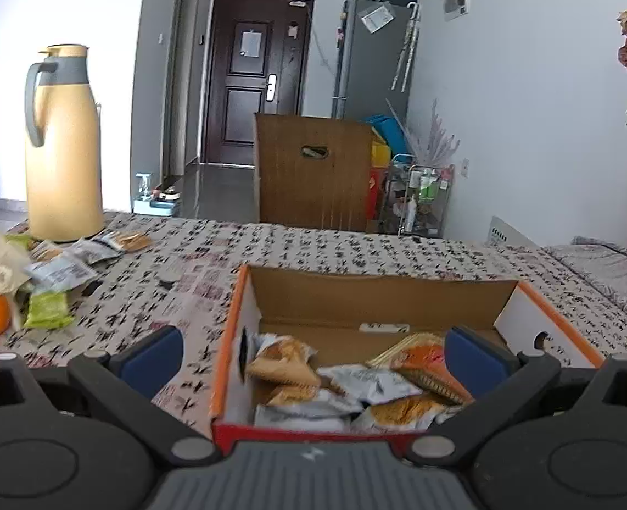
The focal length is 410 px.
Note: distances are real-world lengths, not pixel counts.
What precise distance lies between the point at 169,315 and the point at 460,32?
2.286 m

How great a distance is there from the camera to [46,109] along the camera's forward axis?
1.614 feet

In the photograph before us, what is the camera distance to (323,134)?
4.161 ft

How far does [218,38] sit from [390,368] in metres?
4.824

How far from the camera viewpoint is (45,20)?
6.879 feet

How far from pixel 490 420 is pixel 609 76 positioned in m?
1.323

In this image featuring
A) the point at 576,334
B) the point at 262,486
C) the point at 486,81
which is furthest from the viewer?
the point at 486,81

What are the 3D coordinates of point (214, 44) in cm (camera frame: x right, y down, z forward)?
(-116.9, -244.0, 426.0)

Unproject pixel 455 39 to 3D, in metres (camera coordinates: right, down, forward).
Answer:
(0.846, -1.266, 2.090)

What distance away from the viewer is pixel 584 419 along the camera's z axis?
0.192 ft

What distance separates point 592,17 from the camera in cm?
93.5

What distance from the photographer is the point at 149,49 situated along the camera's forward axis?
2.542 metres

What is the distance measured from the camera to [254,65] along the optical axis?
4403 millimetres

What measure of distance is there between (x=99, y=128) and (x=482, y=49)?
1876mm

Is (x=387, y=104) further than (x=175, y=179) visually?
No

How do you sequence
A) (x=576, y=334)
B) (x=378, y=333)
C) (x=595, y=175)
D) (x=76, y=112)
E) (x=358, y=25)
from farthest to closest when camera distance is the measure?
(x=358, y=25) > (x=595, y=175) > (x=76, y=112) > (x=378, y=333) > (x=576, y=334)

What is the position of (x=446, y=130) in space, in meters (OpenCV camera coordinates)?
(0.782, -0.723, 2.250)

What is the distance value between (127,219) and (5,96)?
274.2 centimetres

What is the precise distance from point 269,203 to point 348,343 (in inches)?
33.88

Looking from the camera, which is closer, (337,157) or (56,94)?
(56,94)

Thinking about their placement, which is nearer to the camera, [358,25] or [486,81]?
[486,81]

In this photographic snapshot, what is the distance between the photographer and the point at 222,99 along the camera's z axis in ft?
14.764

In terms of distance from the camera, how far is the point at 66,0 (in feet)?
6.777
